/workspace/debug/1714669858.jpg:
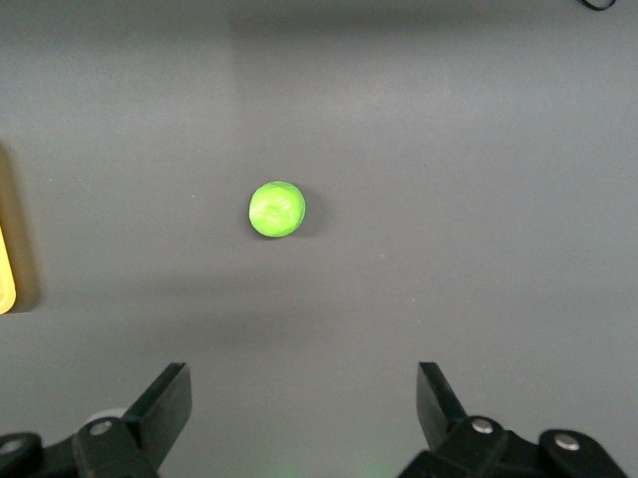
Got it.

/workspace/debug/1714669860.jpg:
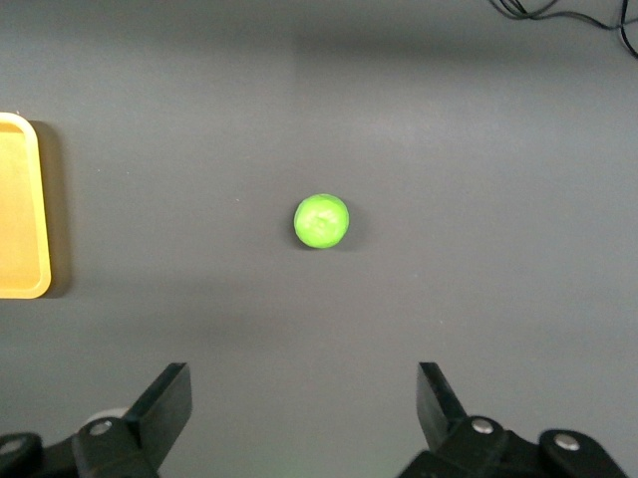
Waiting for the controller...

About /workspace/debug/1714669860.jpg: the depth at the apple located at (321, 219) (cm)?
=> 50.5 cm
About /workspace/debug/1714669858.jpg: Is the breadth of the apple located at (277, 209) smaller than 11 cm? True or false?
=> true
